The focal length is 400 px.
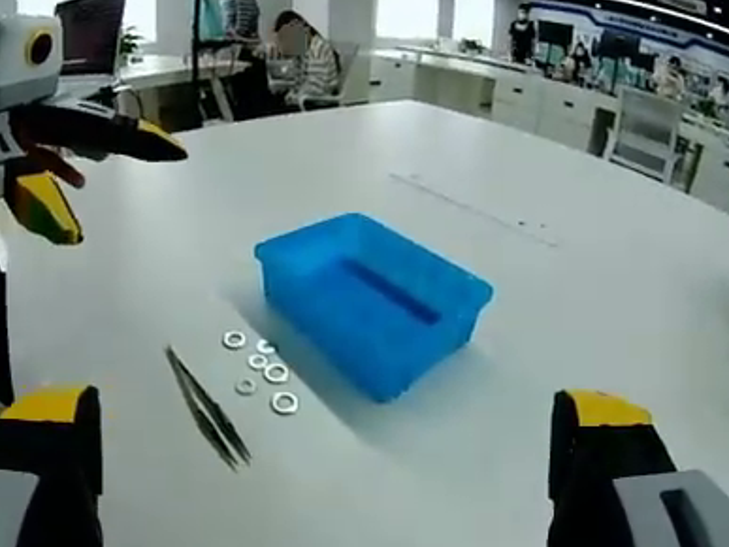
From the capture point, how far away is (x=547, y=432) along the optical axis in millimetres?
251

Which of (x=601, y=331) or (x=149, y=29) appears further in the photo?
(x=149, y=29)

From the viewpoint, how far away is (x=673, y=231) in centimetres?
55.5

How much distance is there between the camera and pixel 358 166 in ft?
2.166

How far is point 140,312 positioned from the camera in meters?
0.315

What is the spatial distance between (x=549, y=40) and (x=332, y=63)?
3257 millimetres

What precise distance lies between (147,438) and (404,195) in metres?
0.468

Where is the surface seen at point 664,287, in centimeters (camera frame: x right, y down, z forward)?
(38.5, 3.4, 40.7)

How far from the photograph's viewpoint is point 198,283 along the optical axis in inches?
14.12

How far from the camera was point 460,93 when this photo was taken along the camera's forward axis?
3217 mm

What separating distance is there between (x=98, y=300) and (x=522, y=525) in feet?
1.262

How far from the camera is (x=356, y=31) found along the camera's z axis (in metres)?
3.820

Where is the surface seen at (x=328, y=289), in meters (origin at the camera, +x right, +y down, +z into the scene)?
(-0.033, 0.015, 0.370)

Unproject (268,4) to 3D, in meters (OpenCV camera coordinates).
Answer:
(-1.034, -2.964, 3.607)

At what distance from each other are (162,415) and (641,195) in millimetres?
896

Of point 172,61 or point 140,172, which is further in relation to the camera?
point 172,61

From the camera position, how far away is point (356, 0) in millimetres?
3618

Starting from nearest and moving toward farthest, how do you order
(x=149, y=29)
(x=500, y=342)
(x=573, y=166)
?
1. (x=500, y=342)
2. (x=573, y=166)
3. (x=149, y=29)

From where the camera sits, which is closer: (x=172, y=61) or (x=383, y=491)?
(x=383, y=491)

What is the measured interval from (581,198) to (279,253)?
21.89 inches

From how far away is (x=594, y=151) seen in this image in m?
2.207

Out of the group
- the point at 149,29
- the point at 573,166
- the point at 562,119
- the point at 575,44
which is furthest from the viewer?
the point at 575,44

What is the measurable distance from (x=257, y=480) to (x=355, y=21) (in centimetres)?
454.6
